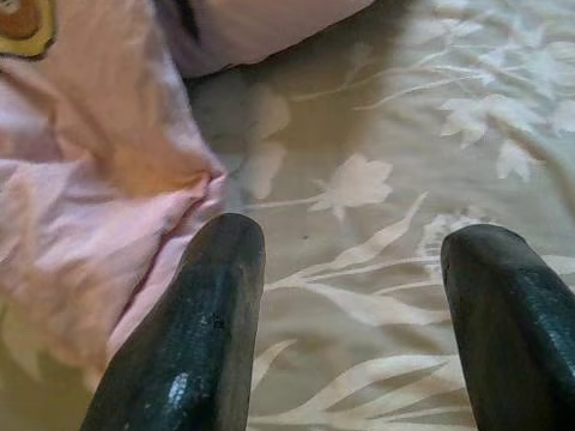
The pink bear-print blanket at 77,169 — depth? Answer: 26.6 cm
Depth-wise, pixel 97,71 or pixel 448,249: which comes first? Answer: Pixel 448,249
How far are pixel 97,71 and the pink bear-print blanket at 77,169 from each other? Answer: 5.3 cm
